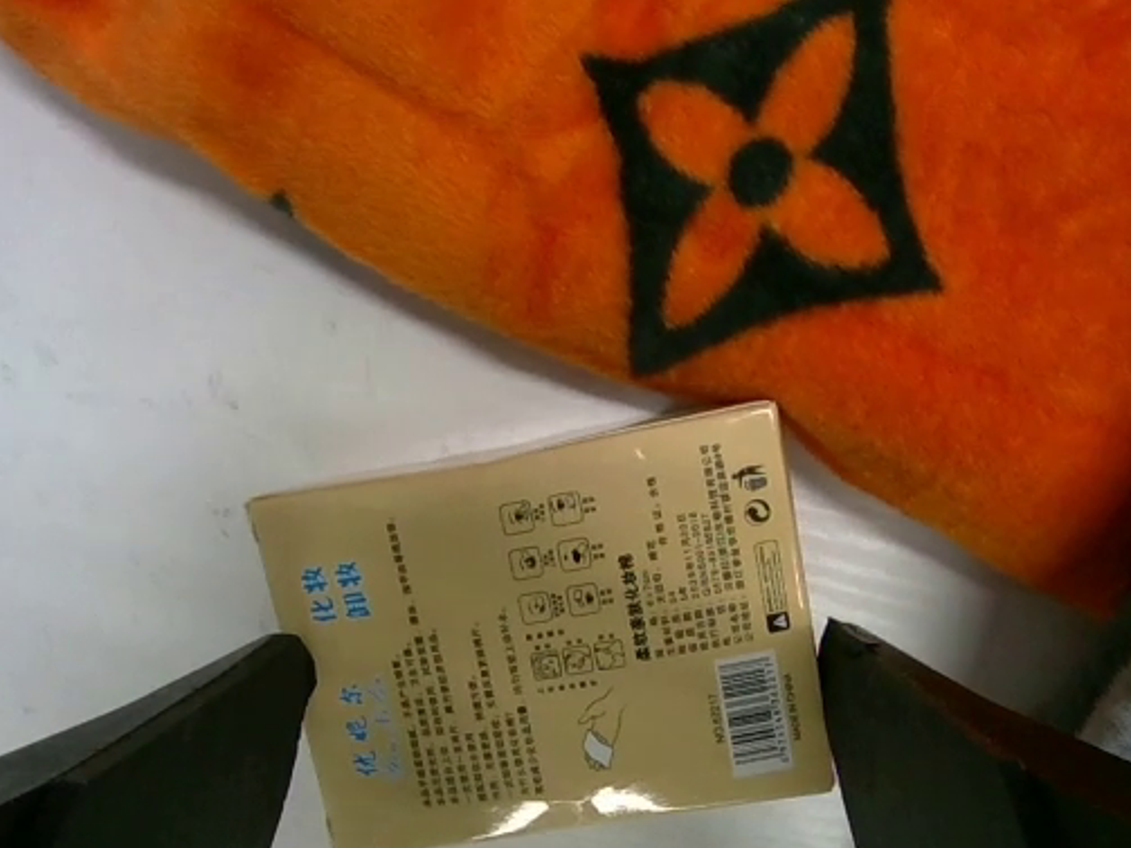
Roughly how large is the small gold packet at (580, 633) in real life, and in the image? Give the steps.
Actual size ~ 8.0 cm
Endpoints: (318, 677), (804, 596)
Size in the image = sqrt((804 - 318)**2 + (677 - 596)**2) = 493 px
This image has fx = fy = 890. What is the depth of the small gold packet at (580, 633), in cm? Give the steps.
Depth = focal length * actual size / size in the image = 890 * 8.0 / 493 = 14.4 cm
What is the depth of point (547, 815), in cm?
14.7
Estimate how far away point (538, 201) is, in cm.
13.3
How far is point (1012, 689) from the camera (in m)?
0.178
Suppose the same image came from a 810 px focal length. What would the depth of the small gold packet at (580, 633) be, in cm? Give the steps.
Depth = focal length * actual size / size in the image = 810 * 8.0 / 493 = 13.1 cm
